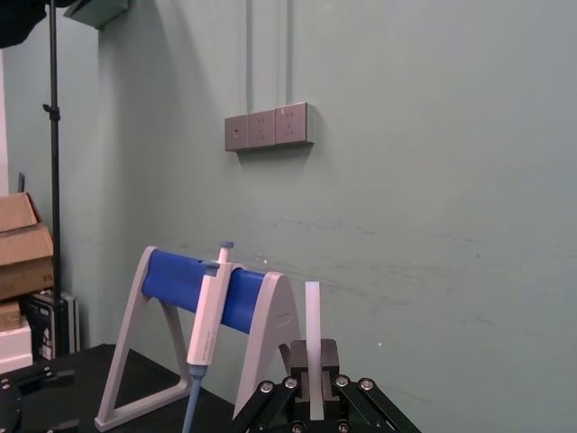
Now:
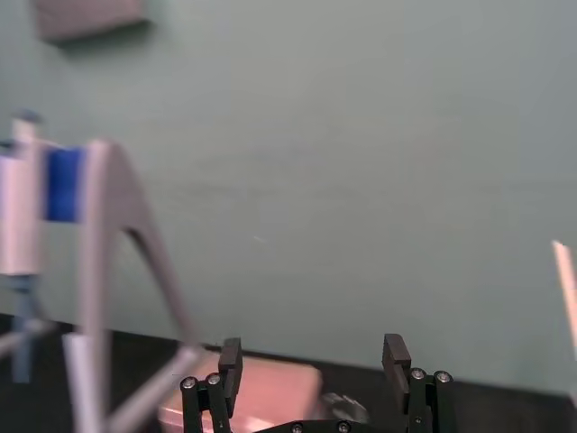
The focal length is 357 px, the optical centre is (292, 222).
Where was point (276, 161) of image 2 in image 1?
[407, 275]
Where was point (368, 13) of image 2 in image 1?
[518, 153]
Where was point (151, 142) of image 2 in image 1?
[294, 237]
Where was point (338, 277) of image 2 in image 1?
[461, 407]
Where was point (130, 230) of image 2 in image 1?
[282, 346]
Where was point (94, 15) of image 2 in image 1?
[269, 136]
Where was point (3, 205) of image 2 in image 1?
[198, 309]
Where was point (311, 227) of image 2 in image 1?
[436, 347]
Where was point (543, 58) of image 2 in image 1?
out of view
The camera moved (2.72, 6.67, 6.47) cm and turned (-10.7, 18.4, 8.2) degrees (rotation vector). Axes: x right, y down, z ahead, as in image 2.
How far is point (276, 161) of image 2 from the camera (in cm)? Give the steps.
Same point in image 1: (407, 275)
Lens distortion: small
With the camera's turn undone = (407, 275) rotated by (10.7, -18.4, -8.2) degrees = (290, 199)
Parallax in y = 199 − 161 = 38 px
Pixels from centre = 199 − 222 = -23 px
Depth = (focal length × move down − pixels from centre × move ahead) ÷ parallax = (357 × 6.67 − (-23) × 6.47) ÷ 38 = (2381.19 − (-148.81)) ÷ 38 = 2530 ÷ 38 = 66.6 cm
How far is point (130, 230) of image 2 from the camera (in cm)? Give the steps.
Same point in image 1: (282, 346)
Lens distortion: small
With the camera's turn undone = (282, 346) rotated by (10.7, -18.4, -8.2) degrees = (179, 288)
Parallax in y = 288 − 230 = 58 px
Pixels from centre = 288 − 222 = 66 px
Depth = (focal length × move down − pixels from centre × move ahead) ÷ parallax = (357 × 6.67 − 66 × 6.47) ÷ 58 = (2381.19 − 427.02) ÷ 58 = 1954.17 ÷ 58 = 33.7 cm
